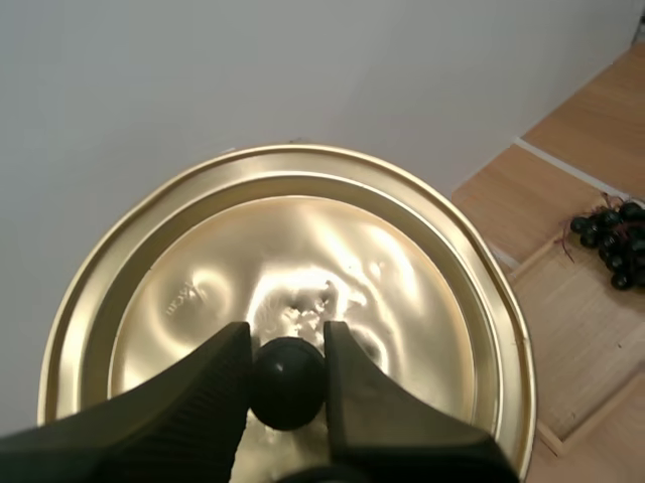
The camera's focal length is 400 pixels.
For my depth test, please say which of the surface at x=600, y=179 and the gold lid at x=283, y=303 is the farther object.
surface at x=600, y=179
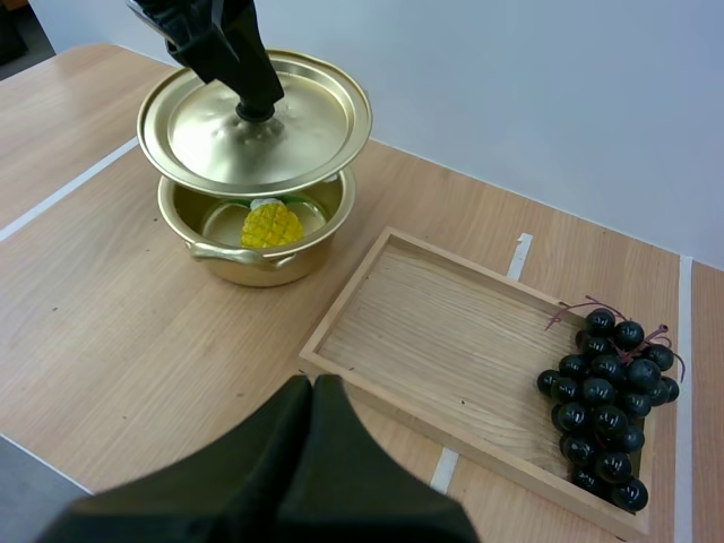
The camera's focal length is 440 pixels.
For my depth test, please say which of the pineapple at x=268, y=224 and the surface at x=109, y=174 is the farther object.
surface at x=109, y=174
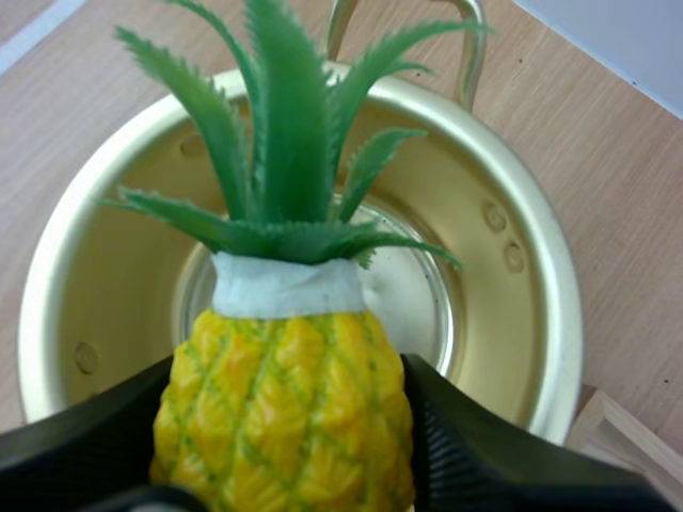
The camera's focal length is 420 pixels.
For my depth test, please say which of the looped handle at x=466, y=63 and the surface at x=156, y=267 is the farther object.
looped handle at x=466, y=63
